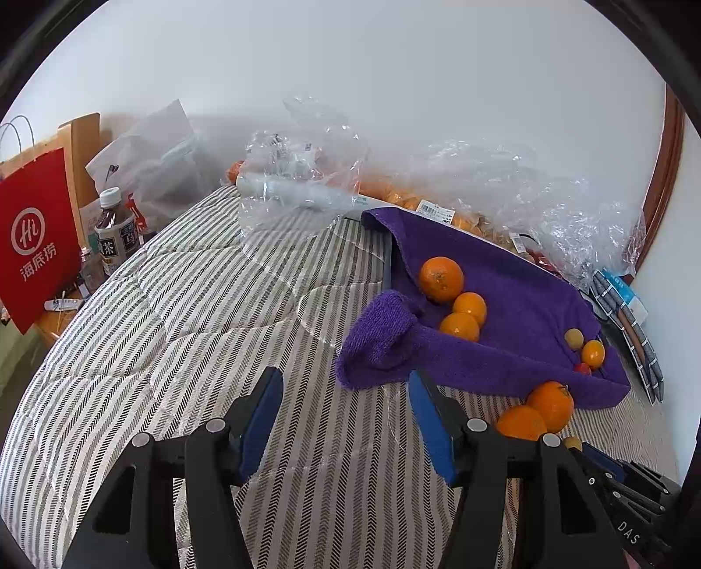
To drag the bottle at (122, 230) toward the centre of the photo, which way should it be pulled, left or right? -> right
If the photo were cut along a vertical line running between the bottle at (122, 230) and the orange at (441, 279), which piece would hold the orange at (441, 279), the left or right one? -> right
